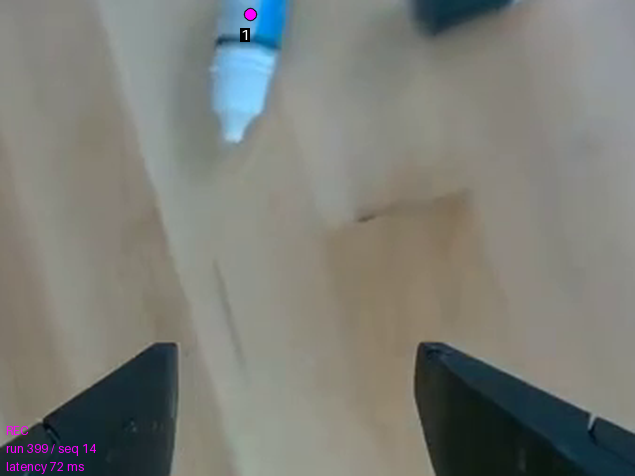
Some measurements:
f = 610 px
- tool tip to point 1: 10.4cm
